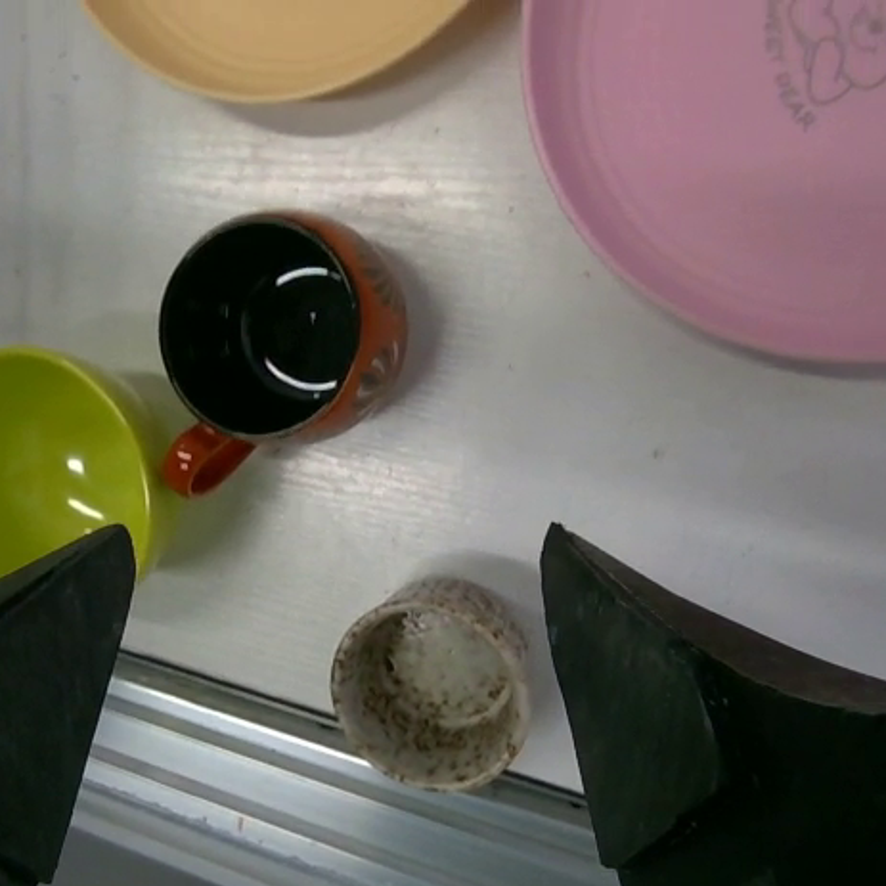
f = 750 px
Query: Along the camera's left-right direction, which way would the probably grey-beige cup have to move to get farther from the red-orange mug: left or right?
Result: right
Query: If this photo were printed on clear film and viewed from the front, would the probably grey-beige cup be on the right or left of the red-orange mug?
Result: right
